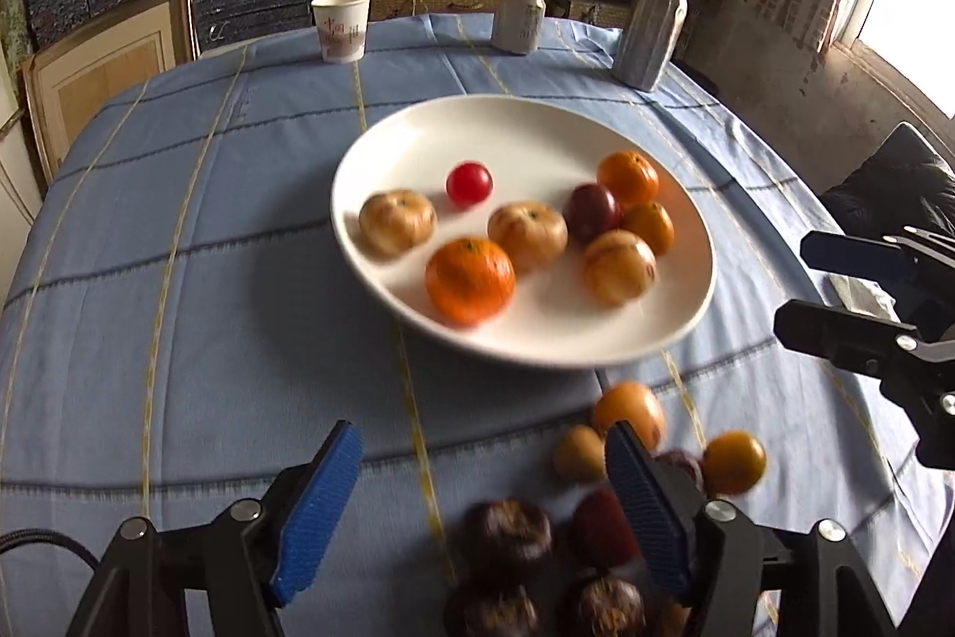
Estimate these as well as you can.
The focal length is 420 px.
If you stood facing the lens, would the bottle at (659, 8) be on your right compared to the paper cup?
no
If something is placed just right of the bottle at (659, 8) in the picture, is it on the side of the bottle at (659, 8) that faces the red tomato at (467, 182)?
no
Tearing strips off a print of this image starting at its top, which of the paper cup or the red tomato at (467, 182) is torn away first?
the paper cup
